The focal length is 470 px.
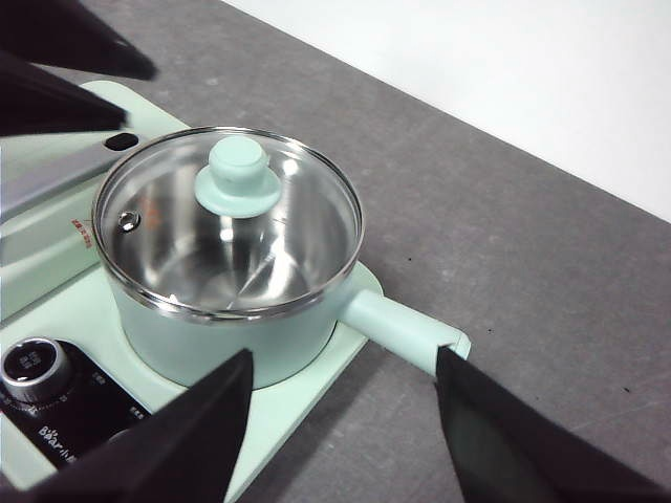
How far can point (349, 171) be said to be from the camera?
1.870 feet

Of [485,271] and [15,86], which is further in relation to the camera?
[485,271]

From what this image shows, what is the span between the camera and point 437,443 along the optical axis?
1.186 ft

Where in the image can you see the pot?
[225, 252]

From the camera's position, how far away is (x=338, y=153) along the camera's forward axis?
59.1 cm

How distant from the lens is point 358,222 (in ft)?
0.975

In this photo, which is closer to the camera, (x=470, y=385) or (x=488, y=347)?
(x=470, y=385)

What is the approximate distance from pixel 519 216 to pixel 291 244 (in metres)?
0.361

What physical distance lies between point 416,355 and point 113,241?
0.187m

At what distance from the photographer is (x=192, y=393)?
0.313ft

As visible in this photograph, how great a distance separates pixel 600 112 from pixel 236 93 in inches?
18.35

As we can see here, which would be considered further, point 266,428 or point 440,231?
point 440,231

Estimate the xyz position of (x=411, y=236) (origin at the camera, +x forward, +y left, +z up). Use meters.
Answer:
(0.512, -0.073, 0.015)

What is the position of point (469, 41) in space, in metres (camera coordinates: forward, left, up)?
(0.629, -0.166, 0.277)

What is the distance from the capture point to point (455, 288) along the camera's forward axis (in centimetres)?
47.2

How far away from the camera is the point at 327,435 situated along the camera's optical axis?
1.153ft

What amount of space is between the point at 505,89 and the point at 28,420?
62.4 cm

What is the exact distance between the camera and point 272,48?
74.5cm
